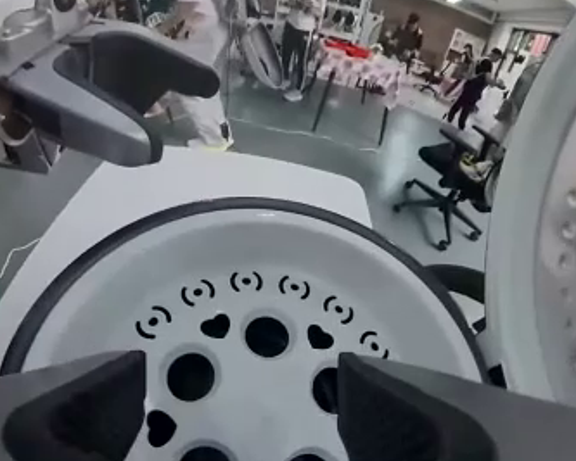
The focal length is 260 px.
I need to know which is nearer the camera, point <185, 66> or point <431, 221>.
Point <185, 66>.
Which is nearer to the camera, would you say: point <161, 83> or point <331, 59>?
Point <161, 83>.
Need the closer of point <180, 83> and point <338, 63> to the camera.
Point <180, 83>.
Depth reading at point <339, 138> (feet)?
9.3 ft.
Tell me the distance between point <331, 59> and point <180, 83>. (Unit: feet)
8.6 ft.
